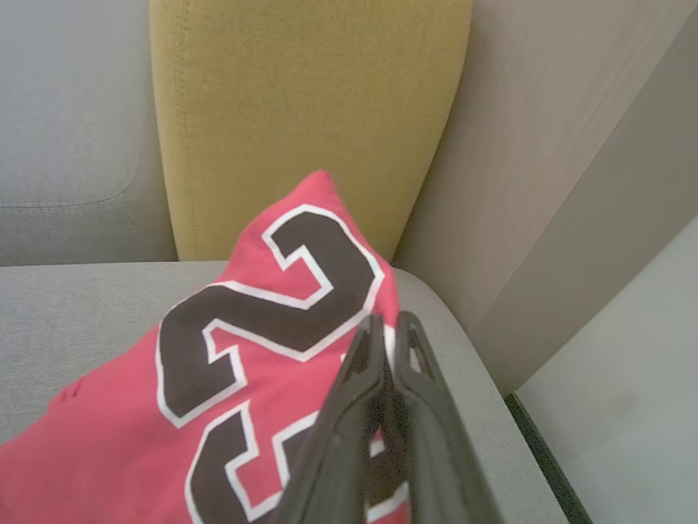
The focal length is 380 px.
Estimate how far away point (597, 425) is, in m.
0.541
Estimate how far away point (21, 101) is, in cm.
40.4
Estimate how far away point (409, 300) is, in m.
0.432
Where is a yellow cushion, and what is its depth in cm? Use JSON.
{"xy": [307, 74], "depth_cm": 33.9}
